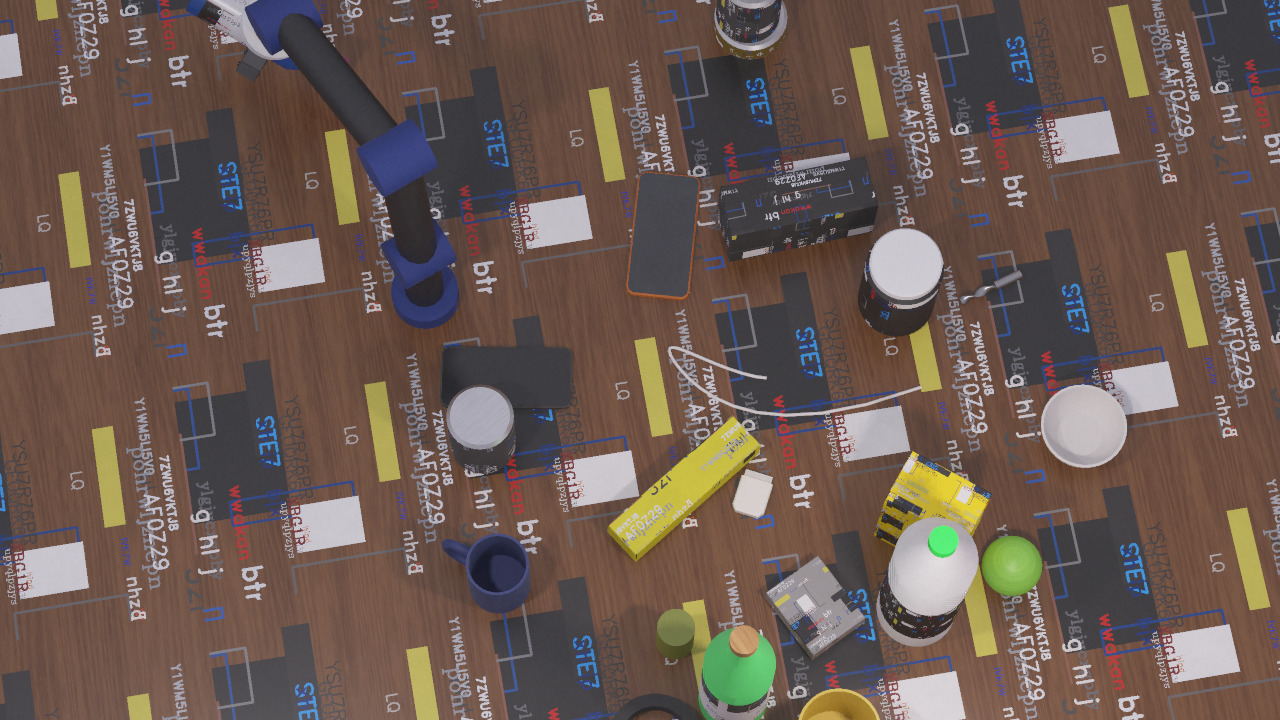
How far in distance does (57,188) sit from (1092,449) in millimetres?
1221

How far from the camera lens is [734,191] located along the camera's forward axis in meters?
3.71

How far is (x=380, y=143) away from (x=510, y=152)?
0.48 meters

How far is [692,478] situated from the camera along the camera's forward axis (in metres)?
3.67

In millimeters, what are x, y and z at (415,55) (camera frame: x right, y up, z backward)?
(-262, 356, -3848)

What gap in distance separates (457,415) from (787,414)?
0.38m

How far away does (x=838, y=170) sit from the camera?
3.71m

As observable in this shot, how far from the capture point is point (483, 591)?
356.7 cm

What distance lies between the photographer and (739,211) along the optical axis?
3699 mm

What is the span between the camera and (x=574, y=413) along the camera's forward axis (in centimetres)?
372.1

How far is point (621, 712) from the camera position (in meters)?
3.60

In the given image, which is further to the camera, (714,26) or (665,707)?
(714,26)

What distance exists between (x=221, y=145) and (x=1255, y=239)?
119.8 cm

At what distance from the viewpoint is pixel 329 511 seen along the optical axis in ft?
12.09

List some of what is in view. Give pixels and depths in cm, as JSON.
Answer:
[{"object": "jar", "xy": [900, 282], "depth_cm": 362.4}, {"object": "bowl", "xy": [1083, 426], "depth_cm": 371.9}]

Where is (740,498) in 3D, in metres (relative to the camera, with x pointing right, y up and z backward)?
(0.112, -0.155, -3.683)
